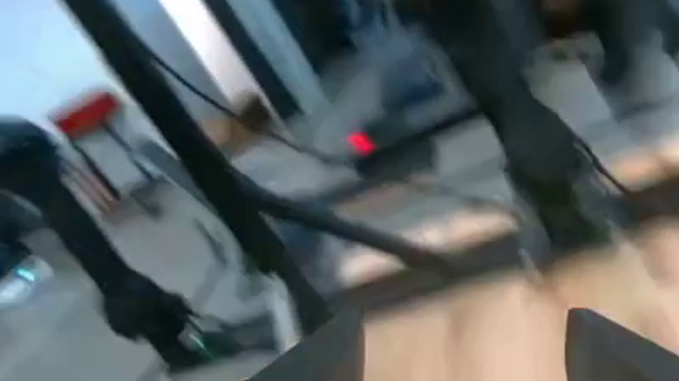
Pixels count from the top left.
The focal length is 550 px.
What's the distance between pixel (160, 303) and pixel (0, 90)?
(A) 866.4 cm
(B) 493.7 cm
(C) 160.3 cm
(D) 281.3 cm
B
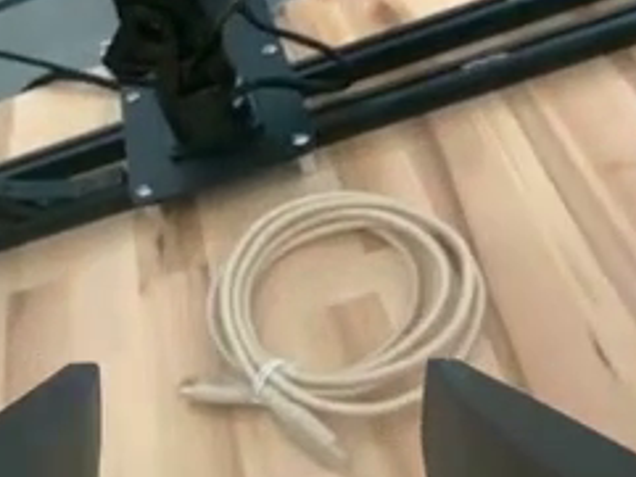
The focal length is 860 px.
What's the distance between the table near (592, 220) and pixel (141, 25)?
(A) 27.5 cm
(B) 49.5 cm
A
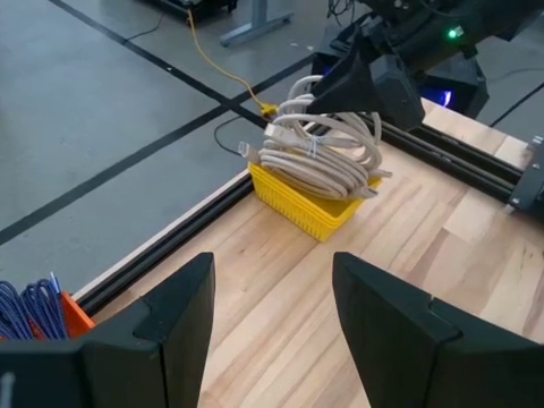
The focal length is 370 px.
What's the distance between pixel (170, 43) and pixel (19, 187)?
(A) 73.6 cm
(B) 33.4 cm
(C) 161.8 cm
C
